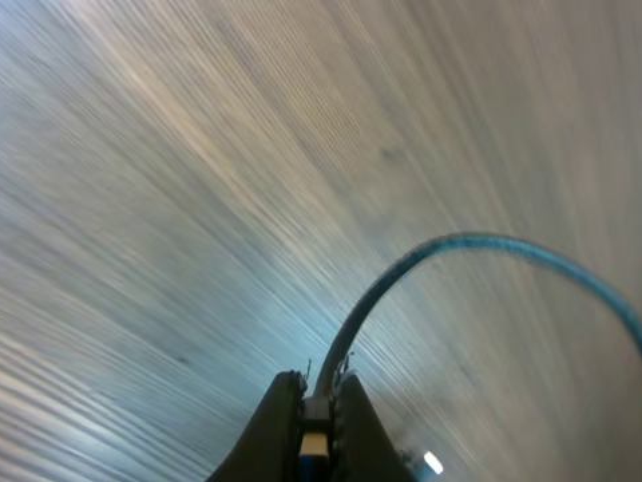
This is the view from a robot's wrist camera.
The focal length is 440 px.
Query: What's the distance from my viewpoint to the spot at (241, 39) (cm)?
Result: 20.4 cm.
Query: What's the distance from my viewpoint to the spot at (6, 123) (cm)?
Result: 17.3 cm.
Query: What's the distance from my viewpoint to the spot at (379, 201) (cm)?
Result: 27.4 cm.
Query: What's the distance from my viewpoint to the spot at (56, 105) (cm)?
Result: 17.9 cm.
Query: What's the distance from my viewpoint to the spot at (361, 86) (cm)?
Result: 24.1 cm.
